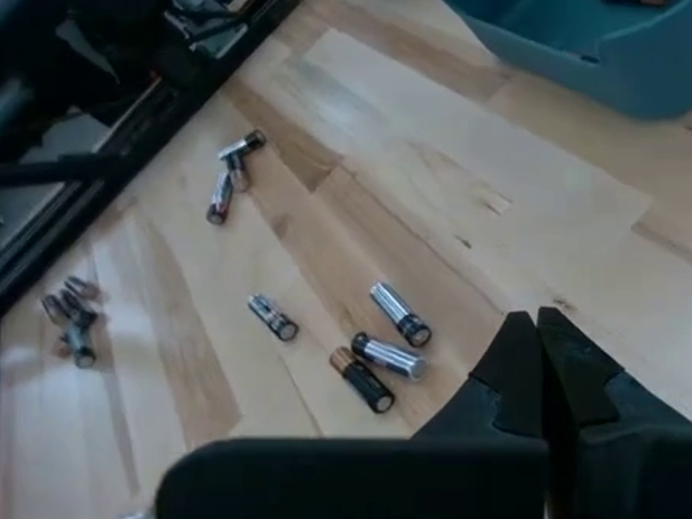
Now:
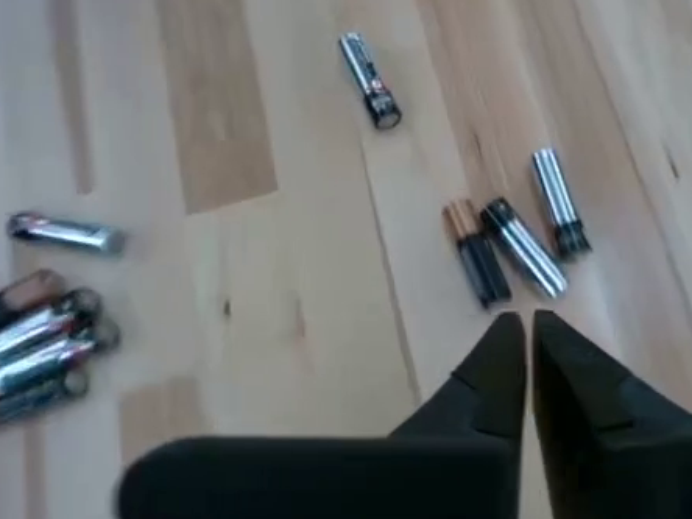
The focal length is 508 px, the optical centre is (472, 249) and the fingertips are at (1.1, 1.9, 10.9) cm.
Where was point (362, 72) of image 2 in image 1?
[263, 313]
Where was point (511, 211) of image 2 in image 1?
[368, 336]
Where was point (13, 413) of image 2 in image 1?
out of view
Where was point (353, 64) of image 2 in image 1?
[258, 312]
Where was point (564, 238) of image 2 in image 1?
[404, 330]
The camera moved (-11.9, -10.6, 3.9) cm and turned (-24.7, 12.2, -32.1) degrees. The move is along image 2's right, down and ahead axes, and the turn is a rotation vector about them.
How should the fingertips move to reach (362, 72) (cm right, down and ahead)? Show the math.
In image 1: (263, 313)
Lens distortion: small
With the camera's turn undone = (263, 313) rotated by (24.7, -12.2, 32.1) degrees = (163, -96)
Shift in x = 163 - 362 = -199 px
Pixels from centre = 163 - 472 = -309 px
Depth = (focal length · move right - pixels from centre · move ahead) / shift = (508 · (-11.9) - (-309) · 3.9) / (-199) = (-6045.2 - (-1205.1)) / (-199) = -4840.1 / (-199) = 24.3 cm
Right of the camera = (x - centre x) · depth / focal length = (362 - 472) · 24.3 / 508 = -5.3 cm
Down from the camera = (y - centre y) · depth / focal length = (72 - 249) · 24.3 / 508 = -8.5 cm
Offset = (right, down, depth) - fingertips = (-5.3, -8.5, 24.3) - (1.1, 1.9, 10.9) = (-6.4, -10.4, 13.4) cm
Between the fingers? no
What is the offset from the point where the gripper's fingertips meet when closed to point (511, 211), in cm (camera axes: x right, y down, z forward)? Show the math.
In image 1: (368, 336)
Lens distortion: small
With the camera's turn undone = (368, 336) rotated by (24.7, -12.2, 32.1) degrees = (275, 10)
Shift in x = 275 - 511 = -236 px
Pixels from centre = 275 - 472 = -197 px
Depth = (focal length · move right - pixels from centre · move ahead) / shift = (508 · (-11.9) - (-197) · 3.9) / (-236) = (-6045.2 - (-768.3)) / (-236) = -5276.9 / (-236) = 22.4 cm
Right of the camera = (x - centre x) · depth / focal length = (511 - 472) · 22.4 / 508 = 1.7 cm
Down from the camera = (y - centre y) · depth / focal length = (211 - 249) · 22.4 / 508 = -1.7 cm
Offset = (right, down, depth) - fingertips = (1.7, -1.7, 22.4) - (1.1, 1.9, 10.9) = (0.6, -3.6, 11.5) cm
Between the fingers? no
